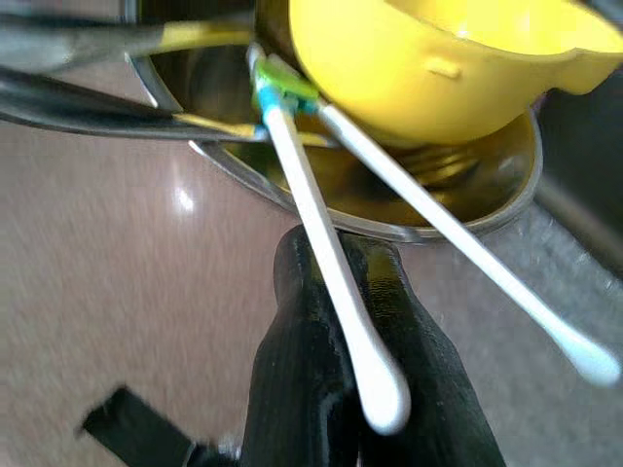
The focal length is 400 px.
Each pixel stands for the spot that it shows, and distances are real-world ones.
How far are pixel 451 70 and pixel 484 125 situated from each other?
28mm

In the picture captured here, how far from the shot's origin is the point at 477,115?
126mm

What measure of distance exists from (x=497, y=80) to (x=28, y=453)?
16.9 cm

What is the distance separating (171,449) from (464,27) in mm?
214

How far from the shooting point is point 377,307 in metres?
0.064

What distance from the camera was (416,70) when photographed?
4.48 inches

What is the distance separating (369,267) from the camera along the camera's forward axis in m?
0.072

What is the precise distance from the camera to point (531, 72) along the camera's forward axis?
114 millimetres

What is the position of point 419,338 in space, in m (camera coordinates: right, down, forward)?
(0.016, 0.016, 0.060)

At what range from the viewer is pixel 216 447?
0.377 feet

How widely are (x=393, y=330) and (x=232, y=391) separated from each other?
3.36 inches

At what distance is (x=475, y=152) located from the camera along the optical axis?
165 millimetres

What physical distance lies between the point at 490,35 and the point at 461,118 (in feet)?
0.274

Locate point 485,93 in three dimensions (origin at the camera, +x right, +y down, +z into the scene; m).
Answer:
(0.052, -0.042, 0.118)

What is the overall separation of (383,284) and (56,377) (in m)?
0.106

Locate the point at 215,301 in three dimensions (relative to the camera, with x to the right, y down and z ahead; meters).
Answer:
(-0.035, 0.025, 0.139)

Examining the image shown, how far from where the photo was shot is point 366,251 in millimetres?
76

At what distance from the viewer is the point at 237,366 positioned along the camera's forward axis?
131mm
